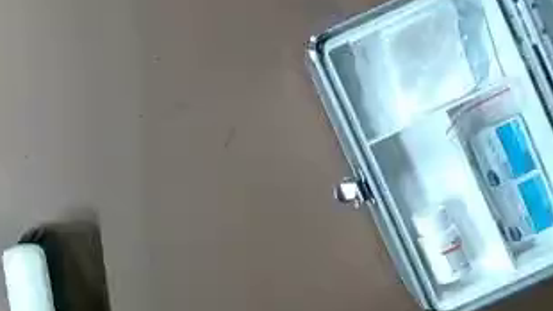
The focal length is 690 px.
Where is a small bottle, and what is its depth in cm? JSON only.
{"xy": [439, 236], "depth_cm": 55.3}
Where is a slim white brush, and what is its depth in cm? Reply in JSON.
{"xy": [22, 261], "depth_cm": 60.5}
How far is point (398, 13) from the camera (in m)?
0.534
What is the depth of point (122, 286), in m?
0.662
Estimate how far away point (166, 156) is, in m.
0.657
